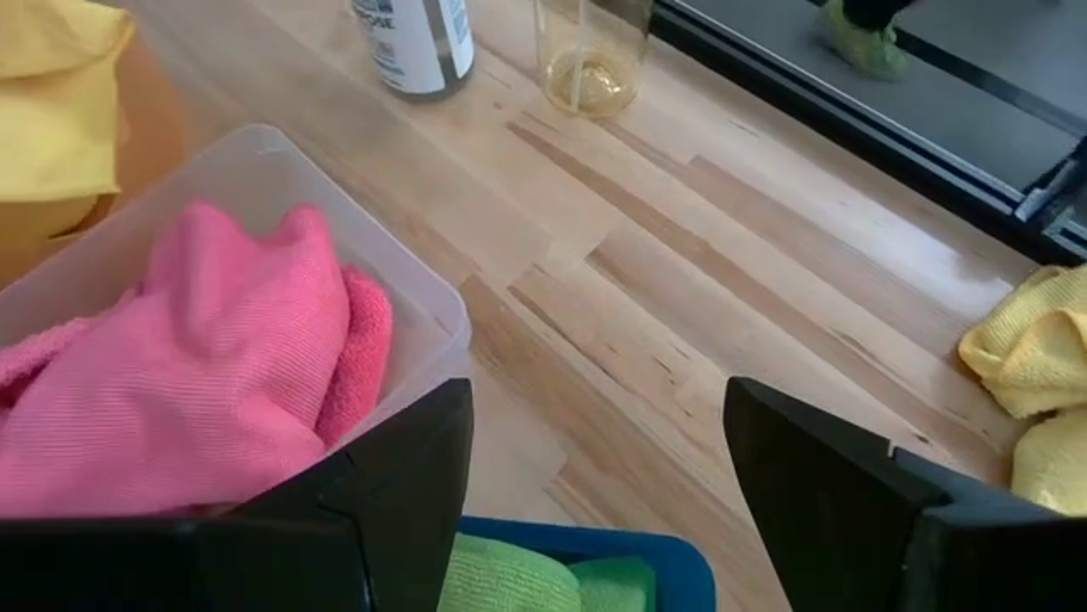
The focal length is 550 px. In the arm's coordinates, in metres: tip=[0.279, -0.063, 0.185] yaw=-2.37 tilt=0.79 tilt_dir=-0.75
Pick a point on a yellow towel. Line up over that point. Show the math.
Yellow towel: pixel (58, 130)
Where the gripper would land: (594, 501)
Offset right in the picture ≈ -0.288 m
Offset up in the picture ≈ 0.183 m
Picture right, in the arm's axes = (cos(yaw), sin(yaw)) = (cos(-2.37), sin(-2.37)) = (-0.717, -0.697)
Picture up, in the arm's axes = (-sin(yaw), cos(yaw)) = (0.697, -0.717)
Move = offset right × picture right + offset up × picture up = -0.288 × (-0.717, -0.697) + 0.183 × (0.697, -0.717) = (0.334, 0.070) m
Goal = tip + move = (0.279, -0.063) + (0.334, 0.070) = (0.613, 0.007) m
Distance to move = √(0.334² + 0.070²) = 0.341 m
Already lined up (within 0.02 m)? 0.341 ≥ 0.02, so no
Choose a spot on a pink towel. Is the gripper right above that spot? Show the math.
Pink towel: pixel (167, 413)
Where the gripper would land: (594, 501)
Offset right in the picture ≈ -0.177 m
Offset up in the picture ≈ 0.026 m
Picture right, in the arm's axes = (cos(yaw), sin(yaw)) = (cos(-2.37), sin(-2.37)) = (-0.717, -0.697)
Picture up, in the arm's axes = (-sin(yaw), cos(yaw)) = (0.697, -0.717)
Move = offset right × picture right + offset up × picture up = -0.177 × (-0.717, -0.697) + 0.026 × (0.697, -0.717) = (0.145, 0.105) m
Goal = tip + move = (0.279, -0.063) + (0.145, 0.105) = (0.424, 0.042) m
Distance to move = √(0.145² + 0.105²) = 0.179 m
Lined up (within 0.02 m)? 0.179 ≥ 0.02, so no
